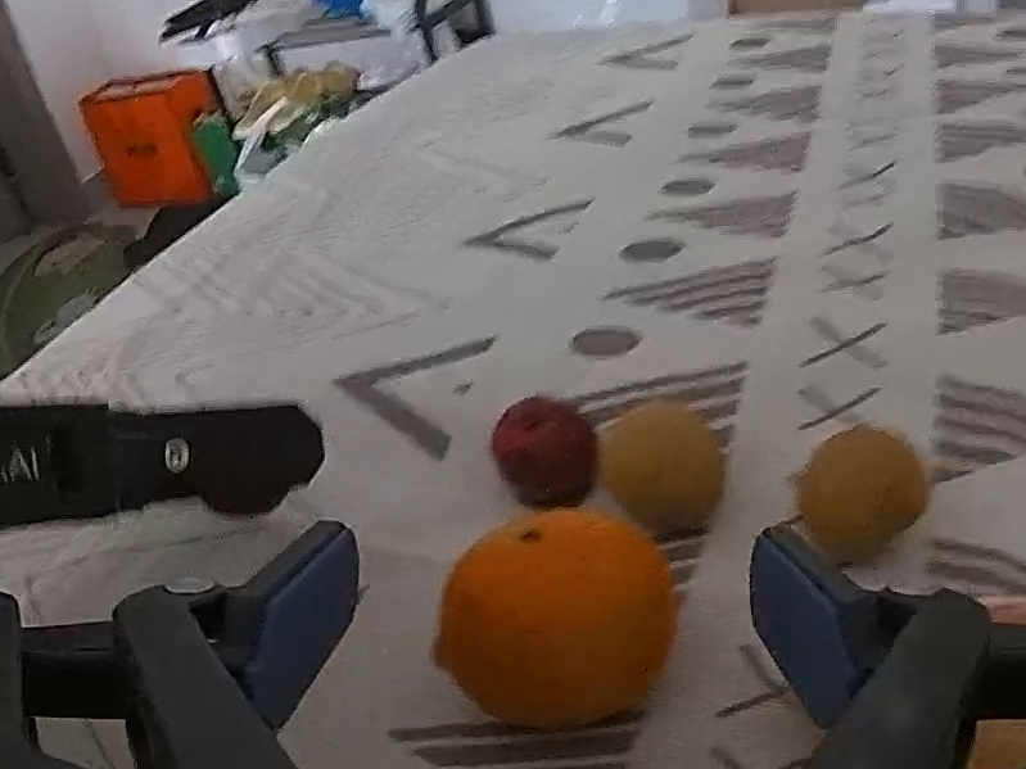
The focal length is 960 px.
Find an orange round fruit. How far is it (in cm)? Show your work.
Pixel: (556, 615)
Endpoints: (442, 603), (673, 634)
Apparent size = √((673 − 442)² + (634 − 603)²) = 233 px
True size ≈ 4.1 cm
Distance from the camera = focal length × true size / apparent size = 960 × 4.1 / 233 = 16.9 cm
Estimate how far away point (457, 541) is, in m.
0.214
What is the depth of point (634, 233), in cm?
30.4
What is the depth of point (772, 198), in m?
0.303
